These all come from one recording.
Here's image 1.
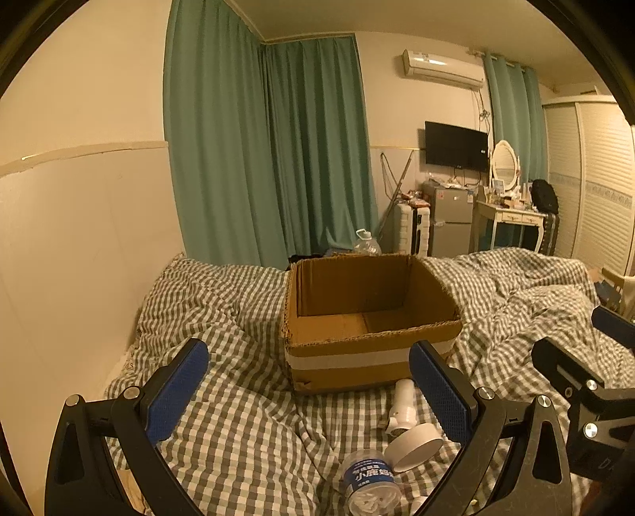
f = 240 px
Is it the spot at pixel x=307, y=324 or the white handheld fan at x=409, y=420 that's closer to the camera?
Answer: The white handheld fan at x=409, y=420
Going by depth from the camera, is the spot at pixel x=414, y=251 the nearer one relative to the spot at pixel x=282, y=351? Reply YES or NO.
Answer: NO
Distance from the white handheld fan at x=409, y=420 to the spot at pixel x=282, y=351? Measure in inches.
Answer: 10.8 in
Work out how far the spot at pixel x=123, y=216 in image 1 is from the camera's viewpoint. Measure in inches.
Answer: 21.9 in
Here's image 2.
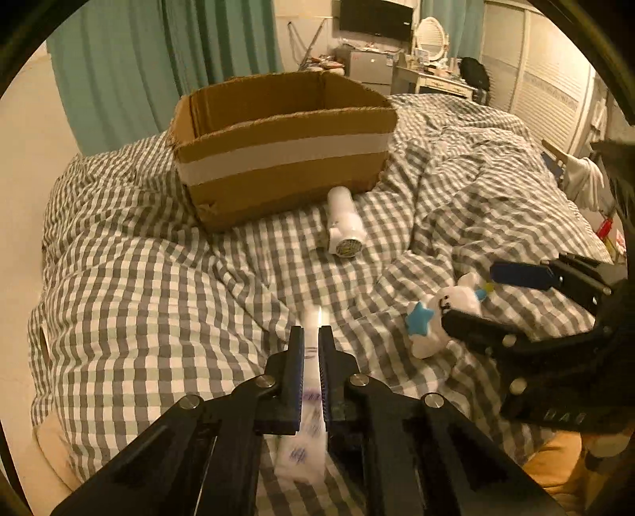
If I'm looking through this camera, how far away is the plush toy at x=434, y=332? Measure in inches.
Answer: 6.1 in
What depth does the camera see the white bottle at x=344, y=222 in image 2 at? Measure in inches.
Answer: 10.8 in
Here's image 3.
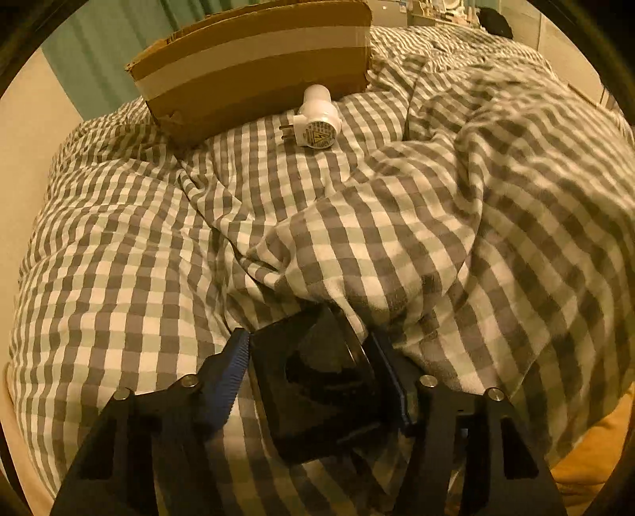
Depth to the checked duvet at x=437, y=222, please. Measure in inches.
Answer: 4.7 in
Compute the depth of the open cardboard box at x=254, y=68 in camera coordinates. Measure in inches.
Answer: 7.4 in
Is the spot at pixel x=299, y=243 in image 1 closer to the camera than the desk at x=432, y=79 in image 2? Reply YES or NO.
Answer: NO
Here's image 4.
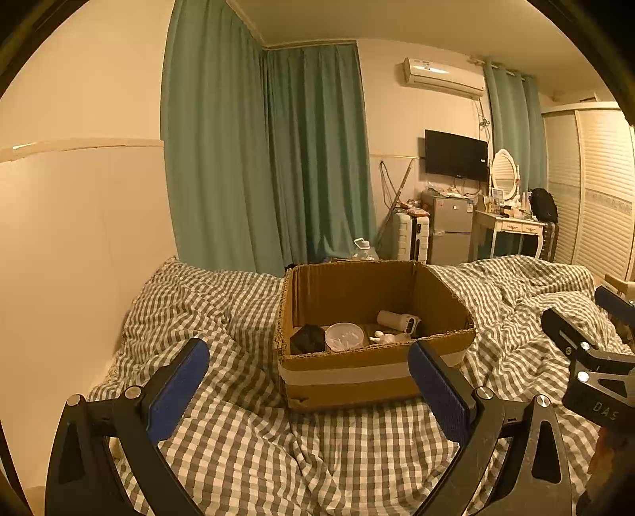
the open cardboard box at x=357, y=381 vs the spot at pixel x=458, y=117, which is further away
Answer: The spot at pixel x=458, y=117
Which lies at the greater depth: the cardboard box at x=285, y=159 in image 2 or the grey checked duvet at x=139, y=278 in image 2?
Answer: The cardboard box
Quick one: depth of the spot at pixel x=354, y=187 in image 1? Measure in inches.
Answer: 86.3 in
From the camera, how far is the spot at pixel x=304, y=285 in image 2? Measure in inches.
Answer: 10.5 in
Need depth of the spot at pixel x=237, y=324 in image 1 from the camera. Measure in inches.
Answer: 21.6 in
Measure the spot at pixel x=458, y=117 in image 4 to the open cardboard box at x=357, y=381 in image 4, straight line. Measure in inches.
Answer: 105.5 in
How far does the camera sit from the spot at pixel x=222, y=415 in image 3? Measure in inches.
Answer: 2.8 in
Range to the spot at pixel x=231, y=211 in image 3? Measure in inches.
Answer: 7.9 in
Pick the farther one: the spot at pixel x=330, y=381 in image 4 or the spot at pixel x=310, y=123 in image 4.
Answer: The spot at pixel x=310, y=123 in image 4
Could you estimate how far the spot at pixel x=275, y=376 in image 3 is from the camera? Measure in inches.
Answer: 4.0 in
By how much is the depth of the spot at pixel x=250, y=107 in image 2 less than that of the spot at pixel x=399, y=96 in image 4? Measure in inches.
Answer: 56.5 in
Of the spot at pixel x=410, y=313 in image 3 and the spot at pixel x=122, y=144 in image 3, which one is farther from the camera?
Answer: The spot at pixel x=122, y=144 in image 3
